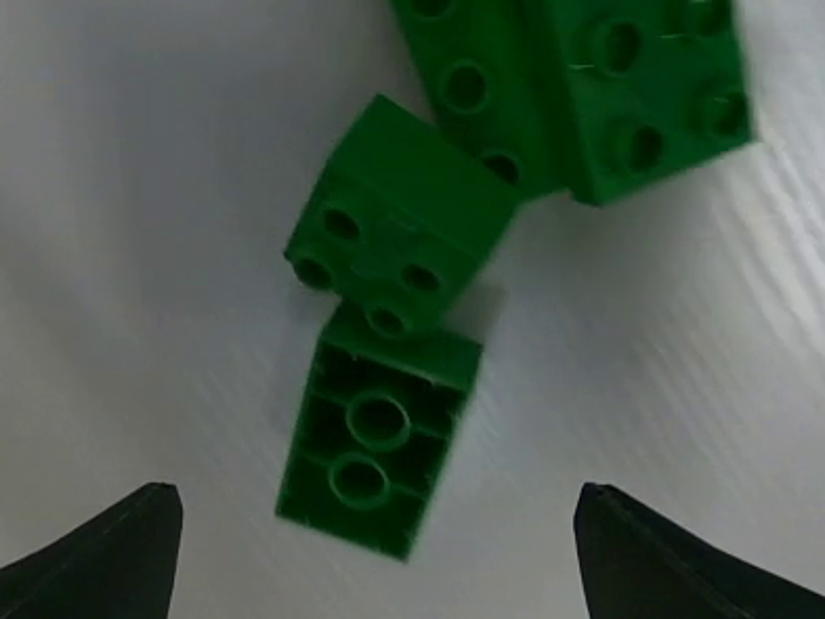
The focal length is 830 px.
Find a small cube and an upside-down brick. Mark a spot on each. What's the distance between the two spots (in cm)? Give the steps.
Small cube: pixel (404, 217), depth ≈ 13.4 cm
Upside-down brick: pixel (376, 443), depth ≈ 16.5 cm
Offset in the image plane ≈ 3.9 cm
Depth offset = 16.5 − 13.4 = 3.1 cm
Total distance = √(offset in the image plane² + depth offset²) = √(3.9² + 3.1²) = 5.0 cm
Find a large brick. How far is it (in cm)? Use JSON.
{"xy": [565, 13], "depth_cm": 12.4}
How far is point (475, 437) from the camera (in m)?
0.186
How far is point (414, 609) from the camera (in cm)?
21.4
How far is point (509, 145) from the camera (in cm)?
14.4
